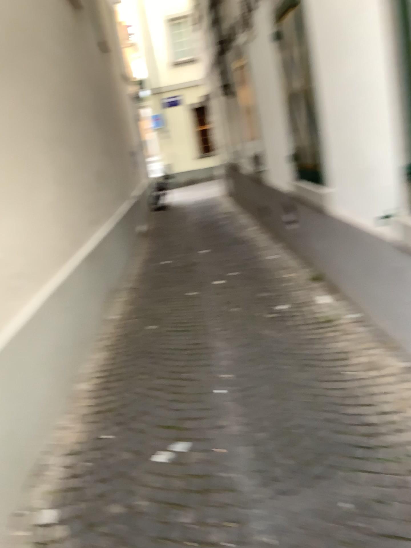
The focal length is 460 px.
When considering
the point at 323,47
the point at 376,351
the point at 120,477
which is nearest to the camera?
the point at 120,477

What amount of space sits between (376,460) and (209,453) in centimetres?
78

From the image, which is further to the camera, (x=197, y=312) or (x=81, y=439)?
(x=197, y=312)

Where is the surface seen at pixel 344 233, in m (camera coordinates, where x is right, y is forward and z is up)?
(1.06, 3.53, 0.30)

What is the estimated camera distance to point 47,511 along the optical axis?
2020mm

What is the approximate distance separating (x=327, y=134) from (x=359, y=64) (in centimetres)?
104

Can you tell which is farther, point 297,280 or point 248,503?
point 297,280

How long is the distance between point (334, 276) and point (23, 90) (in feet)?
9.55

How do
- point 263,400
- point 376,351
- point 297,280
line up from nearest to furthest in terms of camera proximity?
point 263,400 → point 376,351 → point 297,280

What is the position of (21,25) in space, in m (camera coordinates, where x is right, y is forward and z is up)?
(-1.27, 3.19, 1.70)

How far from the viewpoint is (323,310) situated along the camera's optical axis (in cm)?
366

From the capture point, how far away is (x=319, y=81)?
11.4 feet

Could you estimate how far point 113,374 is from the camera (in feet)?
10.6

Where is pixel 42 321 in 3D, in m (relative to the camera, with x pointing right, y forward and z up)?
(-0.96, 2.72, -0.29)

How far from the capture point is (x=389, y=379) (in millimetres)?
2537

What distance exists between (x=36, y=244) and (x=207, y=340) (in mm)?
1461

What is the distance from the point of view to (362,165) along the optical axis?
9.64 ft

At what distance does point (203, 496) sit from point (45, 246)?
1901mm

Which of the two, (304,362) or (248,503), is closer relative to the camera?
(248,503)

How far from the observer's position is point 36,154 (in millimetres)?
3270

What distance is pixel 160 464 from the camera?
2.26 meters

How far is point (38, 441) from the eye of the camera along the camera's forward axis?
232 centimetres

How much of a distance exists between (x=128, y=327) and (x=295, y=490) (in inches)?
95.2
